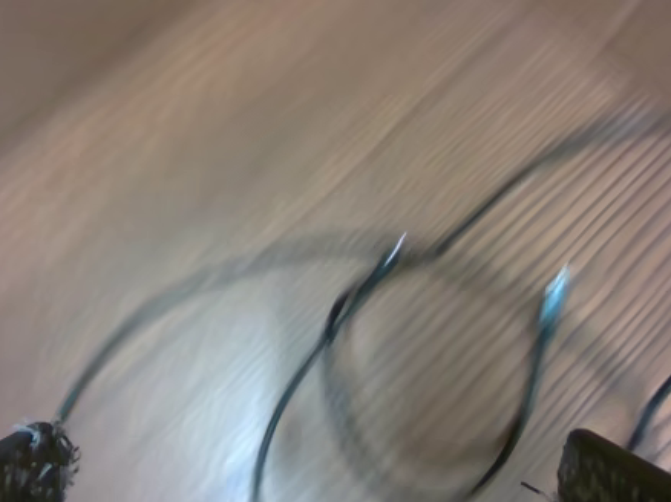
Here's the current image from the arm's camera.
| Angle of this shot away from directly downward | 14 degrees |
